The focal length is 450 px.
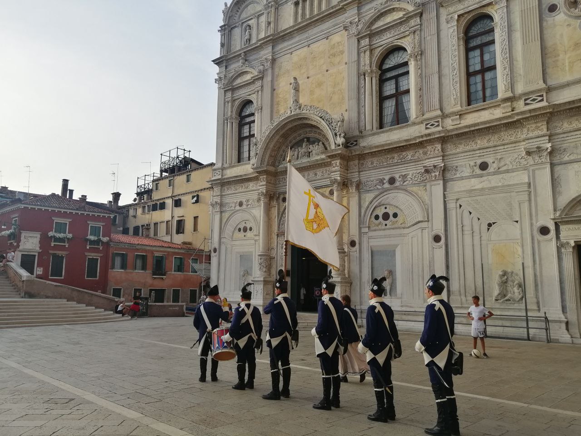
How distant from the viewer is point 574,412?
20.8ft

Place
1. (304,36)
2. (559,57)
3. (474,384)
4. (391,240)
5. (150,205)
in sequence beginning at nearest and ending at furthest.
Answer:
(474,384), (559,57), (391,240), (304,36), (150,205)

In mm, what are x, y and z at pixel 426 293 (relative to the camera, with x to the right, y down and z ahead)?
(1792, 993, 5973)

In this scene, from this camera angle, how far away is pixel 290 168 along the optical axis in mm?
10688

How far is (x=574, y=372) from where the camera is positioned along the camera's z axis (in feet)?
30.2

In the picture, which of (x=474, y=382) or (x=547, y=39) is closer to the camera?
(x=474, y=382)

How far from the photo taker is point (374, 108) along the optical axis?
19781mm

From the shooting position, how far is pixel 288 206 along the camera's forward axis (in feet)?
33.5

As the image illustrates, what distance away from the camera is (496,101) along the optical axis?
52.9 feet

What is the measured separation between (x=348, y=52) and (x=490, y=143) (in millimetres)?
8132

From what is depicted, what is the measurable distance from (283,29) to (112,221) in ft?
95.9

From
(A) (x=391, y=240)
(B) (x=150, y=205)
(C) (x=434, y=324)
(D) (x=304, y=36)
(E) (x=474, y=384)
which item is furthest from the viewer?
(B) (x=150, y=205)

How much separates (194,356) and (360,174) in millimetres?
11354

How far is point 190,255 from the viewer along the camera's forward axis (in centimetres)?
3612

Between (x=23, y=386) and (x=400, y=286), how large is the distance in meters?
13.3

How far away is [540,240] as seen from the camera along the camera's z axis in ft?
47.8

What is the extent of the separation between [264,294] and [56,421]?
52.8ft

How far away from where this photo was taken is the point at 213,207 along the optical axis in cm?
2555

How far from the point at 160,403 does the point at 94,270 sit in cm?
2798

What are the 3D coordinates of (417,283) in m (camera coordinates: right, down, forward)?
(4.78, 2.45, 17.12)

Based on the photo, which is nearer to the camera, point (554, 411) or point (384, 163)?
point (554, 411)

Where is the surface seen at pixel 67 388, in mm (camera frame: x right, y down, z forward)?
(-3726, 2854, 7590)

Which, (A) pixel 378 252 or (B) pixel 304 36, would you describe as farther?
(B) pixel 304 36
